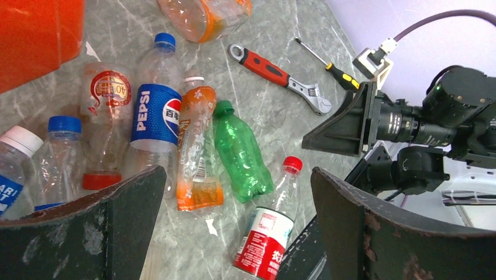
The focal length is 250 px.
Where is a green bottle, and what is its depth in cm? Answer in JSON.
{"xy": [236, 146], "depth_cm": 36.6}
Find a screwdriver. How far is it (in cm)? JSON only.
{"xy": [347, 81], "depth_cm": 60.0}
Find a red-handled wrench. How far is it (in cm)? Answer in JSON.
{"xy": [262, 67], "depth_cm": 47.9}
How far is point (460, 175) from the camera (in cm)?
43.6
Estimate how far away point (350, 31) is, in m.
0.730
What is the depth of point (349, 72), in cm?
65.5
